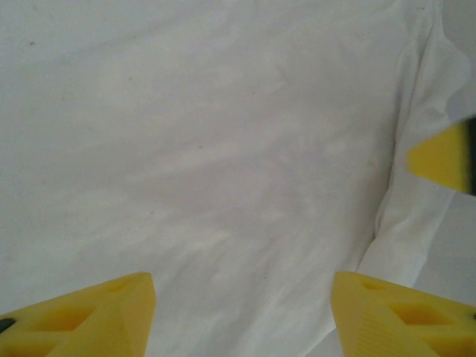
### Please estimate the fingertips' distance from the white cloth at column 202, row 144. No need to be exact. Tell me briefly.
About 13 centimetres.

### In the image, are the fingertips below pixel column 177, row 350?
No.

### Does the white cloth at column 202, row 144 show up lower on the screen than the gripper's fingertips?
No.

